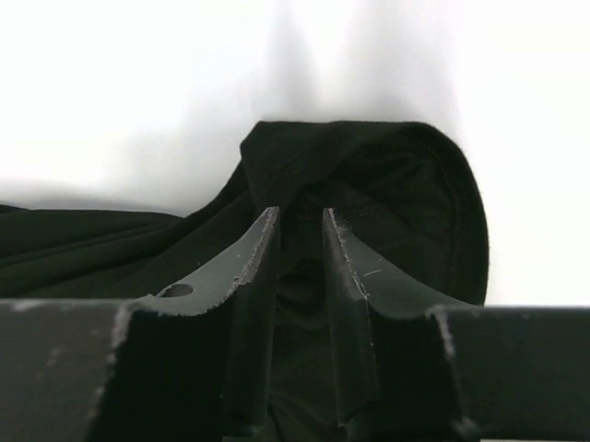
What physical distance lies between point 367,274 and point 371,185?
11.5 cm

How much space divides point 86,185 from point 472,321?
0.240m

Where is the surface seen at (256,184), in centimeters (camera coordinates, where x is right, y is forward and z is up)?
(-2.2, 18.8, 2.0)

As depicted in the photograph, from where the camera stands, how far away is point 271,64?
20.5cm

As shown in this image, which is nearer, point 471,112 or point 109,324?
point 109,324

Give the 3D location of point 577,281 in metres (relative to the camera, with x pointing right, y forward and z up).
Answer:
(0.151, 0.193, -0.031)

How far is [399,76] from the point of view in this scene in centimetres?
19.8

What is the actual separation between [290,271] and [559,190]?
5.94 inches

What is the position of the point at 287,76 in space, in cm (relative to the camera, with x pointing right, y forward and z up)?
(-0.7, 20.5, 8.4)

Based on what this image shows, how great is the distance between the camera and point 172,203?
8.47 inches

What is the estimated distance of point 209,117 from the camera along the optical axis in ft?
0.691

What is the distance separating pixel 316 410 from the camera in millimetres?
206

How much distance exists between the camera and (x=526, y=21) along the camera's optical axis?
0.624 ft

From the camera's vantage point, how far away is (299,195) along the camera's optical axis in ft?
0.615

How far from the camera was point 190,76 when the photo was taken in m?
0.211

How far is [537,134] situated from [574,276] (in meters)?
0.079

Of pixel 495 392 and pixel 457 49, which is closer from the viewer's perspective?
pixel 495 392

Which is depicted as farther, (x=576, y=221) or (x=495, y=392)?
(x=576, y=221)

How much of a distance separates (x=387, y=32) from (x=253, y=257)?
166 millimetres

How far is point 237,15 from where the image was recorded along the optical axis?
0.676 ft

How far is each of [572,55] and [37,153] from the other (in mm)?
313
